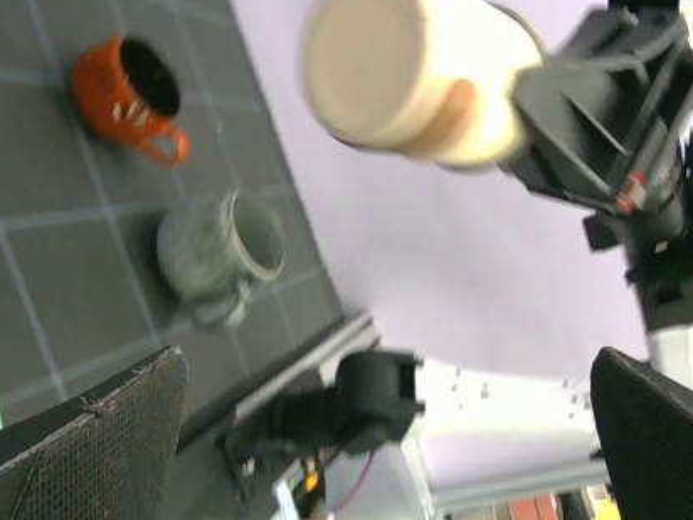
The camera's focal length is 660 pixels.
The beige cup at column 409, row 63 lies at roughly 9.3 in from the camera.
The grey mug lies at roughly 20.6 in from the camera.
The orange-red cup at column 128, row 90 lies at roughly 19.6 in from the camera.
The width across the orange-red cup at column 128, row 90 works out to 3.4 in.
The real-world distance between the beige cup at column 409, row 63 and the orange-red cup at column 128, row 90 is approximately 13.5 in.
